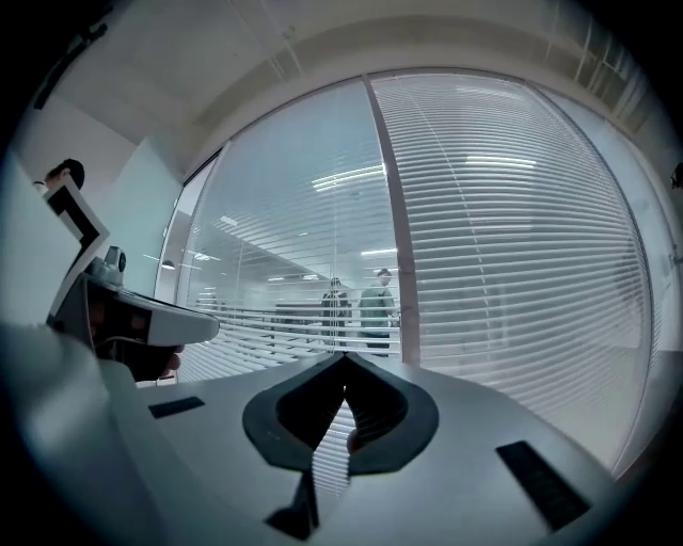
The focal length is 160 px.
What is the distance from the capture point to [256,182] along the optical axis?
565mm

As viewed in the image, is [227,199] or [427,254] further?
[227,199]

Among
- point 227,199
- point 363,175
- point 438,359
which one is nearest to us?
point 438,359

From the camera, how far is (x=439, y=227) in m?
0.31

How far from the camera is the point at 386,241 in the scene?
349 millimetres

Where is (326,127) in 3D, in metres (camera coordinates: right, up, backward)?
(-0.068, 0.575, -0.517)

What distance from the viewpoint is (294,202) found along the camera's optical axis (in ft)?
1.54

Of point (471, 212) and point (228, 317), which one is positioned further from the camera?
point (228, 317)

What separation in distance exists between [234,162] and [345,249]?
0.89 m

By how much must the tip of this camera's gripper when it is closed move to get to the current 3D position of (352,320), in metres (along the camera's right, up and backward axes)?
(0.028, -0.054, -0.235)

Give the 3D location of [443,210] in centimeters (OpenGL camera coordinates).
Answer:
(22.6, 13.7, -31.7)

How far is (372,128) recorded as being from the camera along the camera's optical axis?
43.6cm

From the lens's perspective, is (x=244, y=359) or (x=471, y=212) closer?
(x=471, y=212)

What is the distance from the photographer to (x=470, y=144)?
323mm

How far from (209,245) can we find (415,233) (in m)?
0.79

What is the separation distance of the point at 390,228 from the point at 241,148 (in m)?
1.02

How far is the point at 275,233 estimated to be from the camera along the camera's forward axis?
18.38 inches

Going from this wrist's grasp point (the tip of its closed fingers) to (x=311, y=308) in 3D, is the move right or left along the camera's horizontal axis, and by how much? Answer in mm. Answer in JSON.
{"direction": "left", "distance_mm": 70}

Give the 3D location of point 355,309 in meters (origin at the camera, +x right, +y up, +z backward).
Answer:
(0.027, -0.083, -0.339)

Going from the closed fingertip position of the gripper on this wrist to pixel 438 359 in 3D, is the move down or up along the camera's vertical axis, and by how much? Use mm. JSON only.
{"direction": "down", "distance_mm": 119}

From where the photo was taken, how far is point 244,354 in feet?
1.36

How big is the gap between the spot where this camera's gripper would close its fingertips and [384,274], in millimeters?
254

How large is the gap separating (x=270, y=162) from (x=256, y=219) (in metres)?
0.28

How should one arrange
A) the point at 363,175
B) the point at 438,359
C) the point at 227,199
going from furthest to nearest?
the point at 227,199
the point at 363,175
the point at 438,359

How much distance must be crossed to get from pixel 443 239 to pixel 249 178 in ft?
2.52

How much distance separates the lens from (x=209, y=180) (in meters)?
0.77

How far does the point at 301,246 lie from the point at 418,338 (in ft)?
1.16
